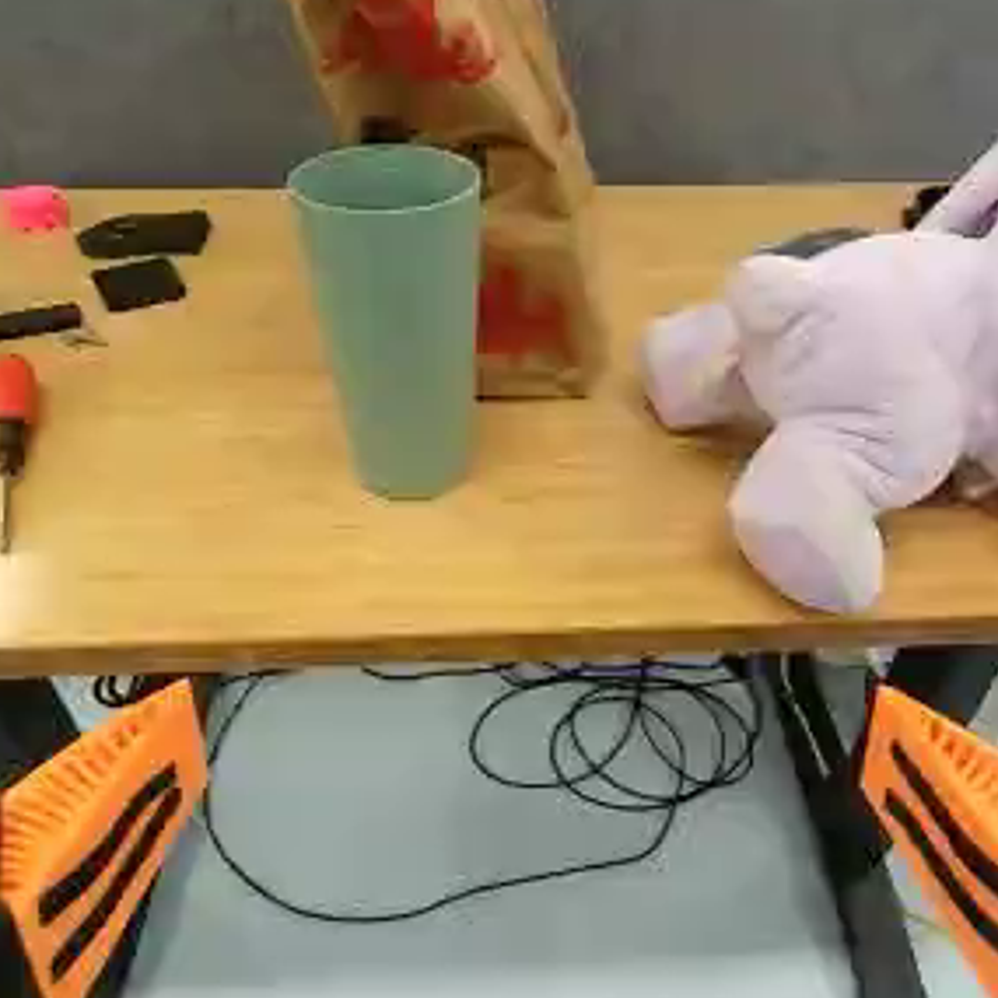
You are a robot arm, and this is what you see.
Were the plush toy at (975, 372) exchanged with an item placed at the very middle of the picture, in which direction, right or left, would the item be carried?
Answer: right
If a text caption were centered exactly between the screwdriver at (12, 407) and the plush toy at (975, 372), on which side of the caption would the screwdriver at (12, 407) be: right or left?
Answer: left
